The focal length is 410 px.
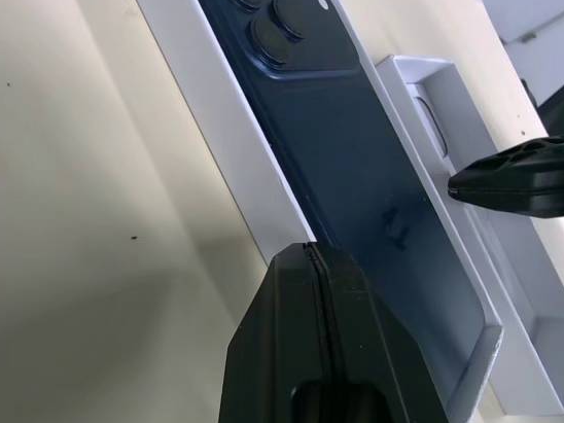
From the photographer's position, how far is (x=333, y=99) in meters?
0.15

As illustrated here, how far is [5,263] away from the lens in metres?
0.08

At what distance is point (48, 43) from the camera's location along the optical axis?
110 mm

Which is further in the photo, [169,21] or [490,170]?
[490,170]

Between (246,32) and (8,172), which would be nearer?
(8,172)

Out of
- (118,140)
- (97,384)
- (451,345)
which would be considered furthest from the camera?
(451,345)

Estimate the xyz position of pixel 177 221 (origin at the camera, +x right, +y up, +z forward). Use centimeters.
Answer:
(-3.0, -0.3, 11.6)

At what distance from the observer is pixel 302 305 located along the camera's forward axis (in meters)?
0.07

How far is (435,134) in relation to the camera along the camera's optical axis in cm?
27.8

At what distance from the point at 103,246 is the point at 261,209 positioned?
0.146 feet

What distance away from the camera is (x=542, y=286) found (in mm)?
274

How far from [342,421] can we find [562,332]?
264 millimetres

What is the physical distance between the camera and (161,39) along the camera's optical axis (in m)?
0.13

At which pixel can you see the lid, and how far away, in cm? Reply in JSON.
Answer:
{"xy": [532, 313], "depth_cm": 27.5}

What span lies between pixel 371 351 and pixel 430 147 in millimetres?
171

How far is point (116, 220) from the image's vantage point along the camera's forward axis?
0.10m

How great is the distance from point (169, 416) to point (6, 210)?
6.1cm

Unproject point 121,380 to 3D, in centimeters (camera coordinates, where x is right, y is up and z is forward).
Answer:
(-3.7, -3.9, 9.1)
